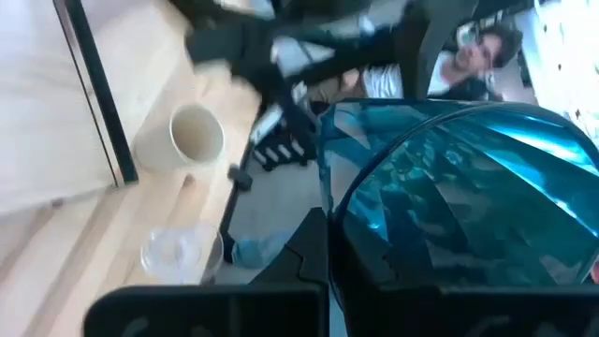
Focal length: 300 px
distance from camera to the spot at [455, 68] (m)? Answer: 1.397
Is the spot at [73, 162] more in the foreground than the spot at [284, 189]? Answer: yes
What's the distance from my viewpoint to the spot at [104, 21] (m)? Answer: 0.405
